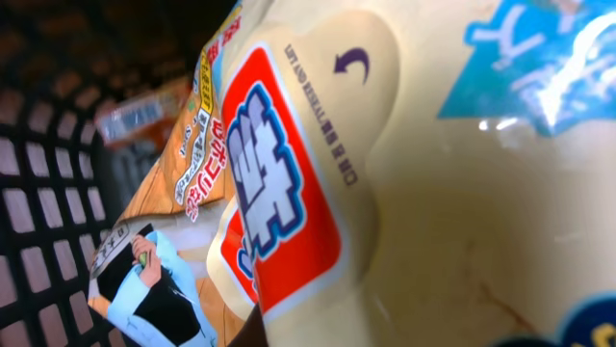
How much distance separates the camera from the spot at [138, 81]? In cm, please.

23.0 centimeters

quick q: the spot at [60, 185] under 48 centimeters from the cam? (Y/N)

Y

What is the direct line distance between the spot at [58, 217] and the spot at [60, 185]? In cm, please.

2.3 centimeters

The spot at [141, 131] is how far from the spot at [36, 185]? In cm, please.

7.7 centimeters

